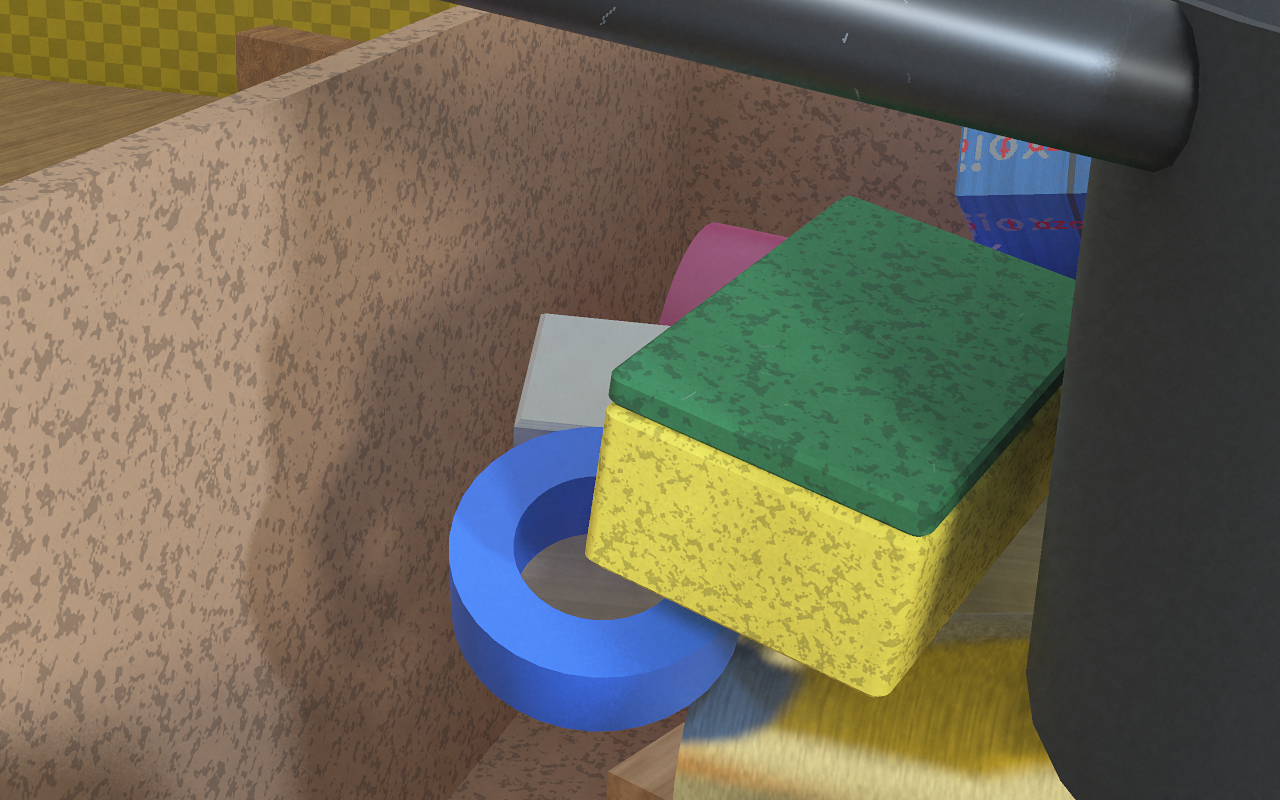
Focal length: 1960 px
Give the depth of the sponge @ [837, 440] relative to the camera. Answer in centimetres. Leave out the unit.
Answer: 30.7
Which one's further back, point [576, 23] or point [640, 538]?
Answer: point [640, 538]
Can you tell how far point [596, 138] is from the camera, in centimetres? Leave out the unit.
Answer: 56.6
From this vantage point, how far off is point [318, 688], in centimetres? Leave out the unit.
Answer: 45.4
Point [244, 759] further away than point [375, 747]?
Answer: No
